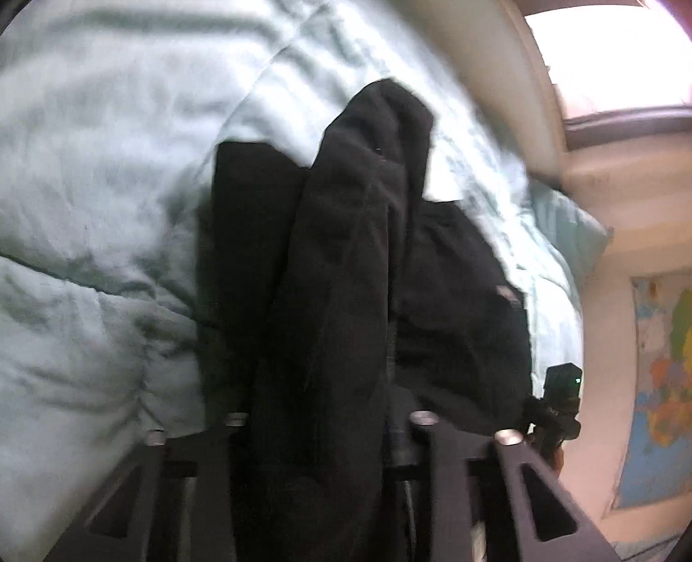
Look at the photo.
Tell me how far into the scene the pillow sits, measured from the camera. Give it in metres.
Approximately 0.681 m

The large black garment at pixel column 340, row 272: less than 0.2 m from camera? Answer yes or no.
Yes

